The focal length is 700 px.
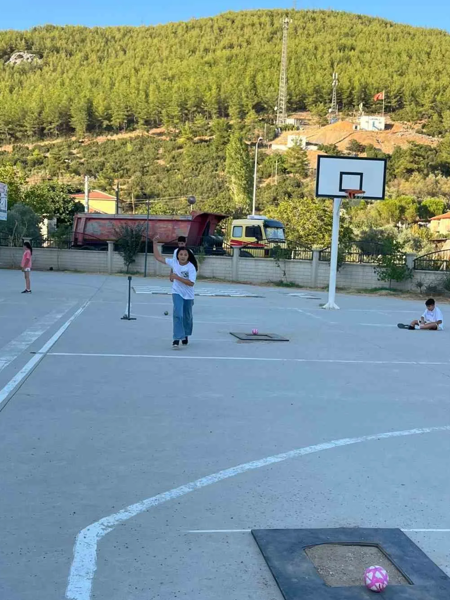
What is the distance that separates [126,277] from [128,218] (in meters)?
7.95

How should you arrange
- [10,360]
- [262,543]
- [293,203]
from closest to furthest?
1. [262,543]
2. [10,360]
3. [293,203]

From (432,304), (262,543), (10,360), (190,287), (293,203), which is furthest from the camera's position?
(293,203)

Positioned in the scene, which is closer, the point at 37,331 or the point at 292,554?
the point at 292,554

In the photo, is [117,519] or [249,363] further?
[249,363]

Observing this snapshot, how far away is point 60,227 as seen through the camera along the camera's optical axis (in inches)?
2323

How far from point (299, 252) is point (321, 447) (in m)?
30.6

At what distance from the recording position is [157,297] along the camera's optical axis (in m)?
23.4

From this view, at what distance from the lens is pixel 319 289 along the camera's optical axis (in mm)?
34285

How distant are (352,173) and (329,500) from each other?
64.8 ft

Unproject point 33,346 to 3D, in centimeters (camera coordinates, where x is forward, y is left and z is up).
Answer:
(1094, 298, -73)

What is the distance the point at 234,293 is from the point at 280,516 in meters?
23.2

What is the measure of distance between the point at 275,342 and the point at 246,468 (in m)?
7.58

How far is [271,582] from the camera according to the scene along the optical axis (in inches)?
132

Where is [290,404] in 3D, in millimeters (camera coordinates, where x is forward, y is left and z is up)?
(7478, -705, -1130)

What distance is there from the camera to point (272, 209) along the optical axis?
64.9m

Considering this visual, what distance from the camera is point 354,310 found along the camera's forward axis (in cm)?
2199

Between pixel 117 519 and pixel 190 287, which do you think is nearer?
pixel 117 519

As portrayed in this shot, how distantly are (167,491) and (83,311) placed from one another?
12.9 m

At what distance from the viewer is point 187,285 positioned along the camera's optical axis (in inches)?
444

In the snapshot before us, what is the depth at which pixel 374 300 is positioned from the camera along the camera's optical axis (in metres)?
28.0

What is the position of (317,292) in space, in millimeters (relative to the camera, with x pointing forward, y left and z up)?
(31918, -4243, 342)

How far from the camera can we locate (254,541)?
3.85 metres
